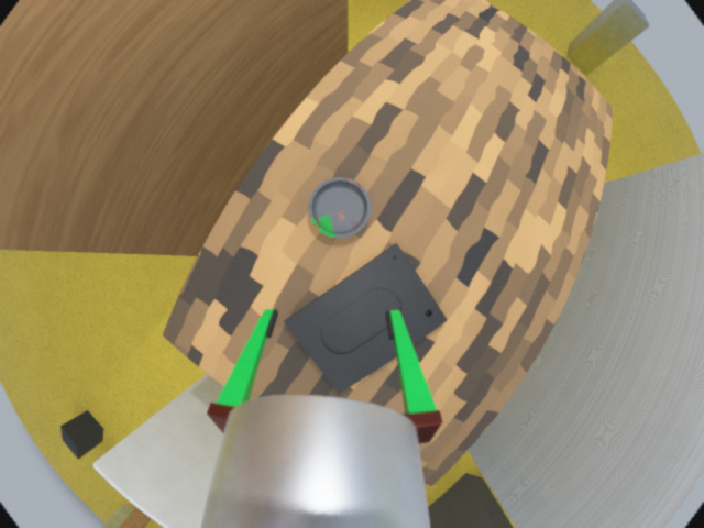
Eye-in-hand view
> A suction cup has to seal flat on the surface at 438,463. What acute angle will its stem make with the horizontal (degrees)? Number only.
90
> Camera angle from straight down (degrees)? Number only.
1
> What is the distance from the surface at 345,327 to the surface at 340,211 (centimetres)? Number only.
14.5
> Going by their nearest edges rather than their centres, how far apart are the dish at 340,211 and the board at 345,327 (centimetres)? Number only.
3.7
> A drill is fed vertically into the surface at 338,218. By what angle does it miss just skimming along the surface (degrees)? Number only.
90
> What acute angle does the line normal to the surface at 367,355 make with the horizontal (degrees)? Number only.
90
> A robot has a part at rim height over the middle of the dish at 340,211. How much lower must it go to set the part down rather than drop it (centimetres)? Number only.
0.9
